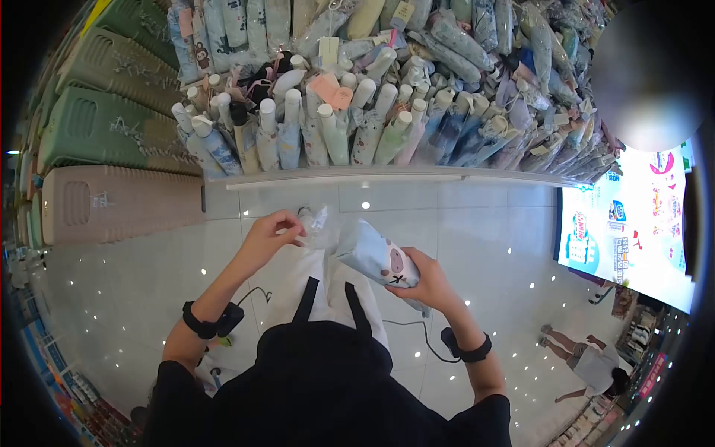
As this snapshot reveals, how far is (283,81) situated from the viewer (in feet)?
1.258

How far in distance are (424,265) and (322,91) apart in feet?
1.232

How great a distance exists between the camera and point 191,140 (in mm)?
479

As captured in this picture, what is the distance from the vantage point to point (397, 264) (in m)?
0.308

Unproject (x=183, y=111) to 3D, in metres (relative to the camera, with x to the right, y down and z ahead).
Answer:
(-0.397, -0.267, 0.383)

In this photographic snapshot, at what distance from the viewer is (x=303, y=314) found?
46.8cm

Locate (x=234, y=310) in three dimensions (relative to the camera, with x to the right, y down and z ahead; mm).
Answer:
(-191, 140, 321)

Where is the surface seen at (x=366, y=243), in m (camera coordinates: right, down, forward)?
(0.018, 0.024, 0.291)

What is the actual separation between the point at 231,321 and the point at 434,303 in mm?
331

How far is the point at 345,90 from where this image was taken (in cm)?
40.8

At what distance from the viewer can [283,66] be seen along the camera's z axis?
0.401 meters

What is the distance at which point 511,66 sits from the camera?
1.258ft

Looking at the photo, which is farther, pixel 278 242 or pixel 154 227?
pixel 154 227

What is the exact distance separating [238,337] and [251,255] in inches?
56.98

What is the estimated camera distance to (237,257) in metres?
0.292

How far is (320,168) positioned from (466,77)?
48.5cm

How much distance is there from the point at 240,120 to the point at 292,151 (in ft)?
0.560

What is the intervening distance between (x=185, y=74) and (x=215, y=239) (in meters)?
1.195

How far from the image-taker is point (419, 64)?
39.6cm
